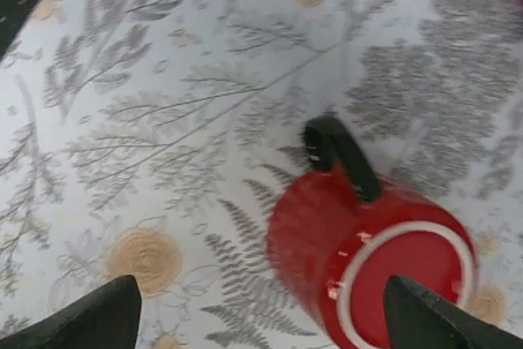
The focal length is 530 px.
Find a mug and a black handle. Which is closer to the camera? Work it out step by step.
Mug: at (349, 229), depth ≈ 23.6 cm
Black handle: at (329, 142), depth ≈ 26.0 cm
Depths: 23.6 < 26.0
Answer: mug
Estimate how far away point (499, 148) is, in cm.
33.6
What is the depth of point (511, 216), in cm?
35.5
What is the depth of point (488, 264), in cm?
36.2
